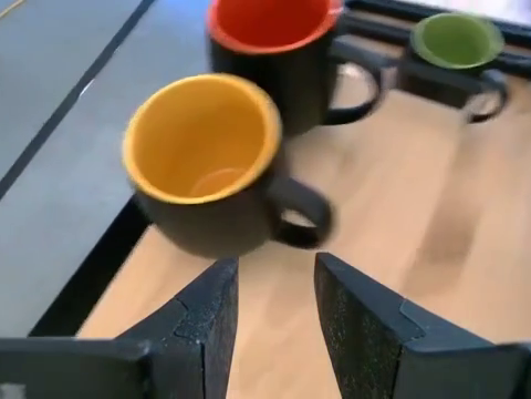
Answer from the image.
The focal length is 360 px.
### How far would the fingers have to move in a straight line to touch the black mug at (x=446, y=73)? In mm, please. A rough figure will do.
376

